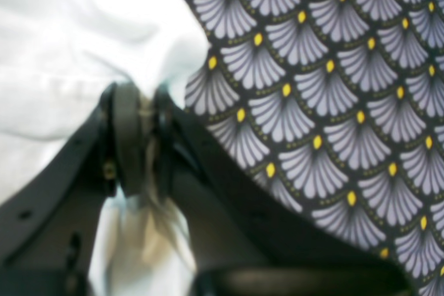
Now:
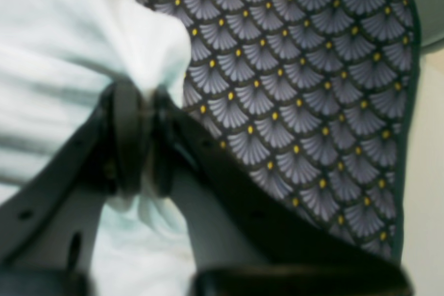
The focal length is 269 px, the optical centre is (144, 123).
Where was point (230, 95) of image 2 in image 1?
[318, 141]
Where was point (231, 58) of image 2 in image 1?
[320, 78]
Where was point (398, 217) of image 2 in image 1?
out of view
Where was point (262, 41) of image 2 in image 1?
[372, 43]
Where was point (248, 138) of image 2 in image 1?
[349, 211]
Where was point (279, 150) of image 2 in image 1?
[398, 227]
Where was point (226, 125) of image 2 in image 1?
[312, 192]
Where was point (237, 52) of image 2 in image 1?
[331, 67]
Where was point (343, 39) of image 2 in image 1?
out of view
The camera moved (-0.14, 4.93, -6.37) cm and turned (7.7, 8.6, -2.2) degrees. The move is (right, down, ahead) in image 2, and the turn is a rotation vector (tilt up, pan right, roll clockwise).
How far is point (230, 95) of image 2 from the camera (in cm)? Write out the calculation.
In image 1: (318, 141)
Lens distortion: small
With the camera's turn undone = (318, 141) rotated by (-7.7, -8.6, 2.2) degrees = (267, 181)
Shift in y = 181 - 95 = 86 px
Pixels from centre = 181 - 123 = 58 px
Depth = (focal length * move down - pixels from centre * move ahead) / shift = (269 * 4.93 - 58 * (-6.37)) / 86 = (1326.17 - (-369.46)) / 86 = 1695.63 / 86 = 19.7 cm
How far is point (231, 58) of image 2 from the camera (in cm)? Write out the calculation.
In image 1: (320, 78)
Lens distortion: small
With the camera's turn undone = (320, 78) rotated by (-7.7, -8.6, 2.2) degrees = (266, 122)
Shift in y = 122 - 58 = 64 px
Pixels from centre = 122 - 123 = -1 px
Depth = (focal length * move down - pixels from centre * move ahead) / shift = (269 * 4.93 - (-1) * (-6.37)) / 64 = (1326.17 - 6.37) / 64 = 1319.8 / 64 = 20.6 cm
